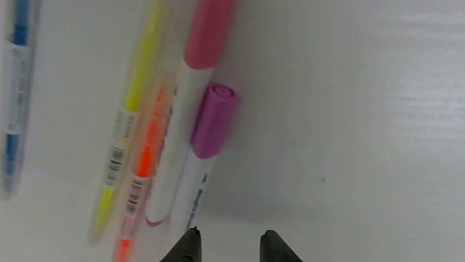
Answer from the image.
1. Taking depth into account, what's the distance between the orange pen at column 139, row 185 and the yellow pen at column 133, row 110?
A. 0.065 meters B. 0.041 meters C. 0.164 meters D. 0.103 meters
B.
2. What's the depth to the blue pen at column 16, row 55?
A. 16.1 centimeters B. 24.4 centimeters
A.
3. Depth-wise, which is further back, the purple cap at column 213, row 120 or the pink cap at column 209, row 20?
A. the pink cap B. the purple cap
B.
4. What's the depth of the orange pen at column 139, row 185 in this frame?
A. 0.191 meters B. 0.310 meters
A.
